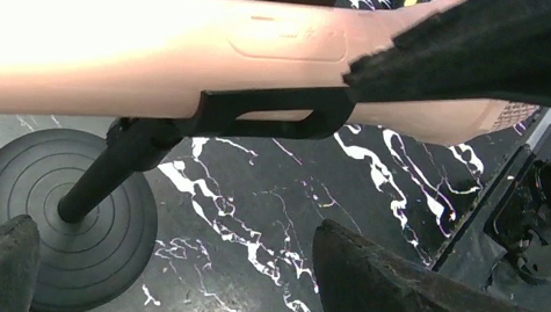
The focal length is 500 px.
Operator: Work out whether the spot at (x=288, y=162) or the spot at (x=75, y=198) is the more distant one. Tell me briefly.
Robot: The spot at (x=288, y=162) is farther.
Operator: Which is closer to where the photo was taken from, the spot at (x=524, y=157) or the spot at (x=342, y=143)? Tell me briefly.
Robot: The closer one is the spot at (x=342, y=143).
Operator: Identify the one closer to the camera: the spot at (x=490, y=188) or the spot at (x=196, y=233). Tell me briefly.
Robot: The spot at (x=196, y=233) is closer.
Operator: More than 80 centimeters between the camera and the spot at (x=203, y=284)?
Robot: no
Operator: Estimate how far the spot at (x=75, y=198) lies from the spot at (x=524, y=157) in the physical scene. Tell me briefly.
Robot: Just about 46.6 centimeters.
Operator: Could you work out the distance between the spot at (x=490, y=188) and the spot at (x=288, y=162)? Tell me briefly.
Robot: roughly 22.5 centimeters
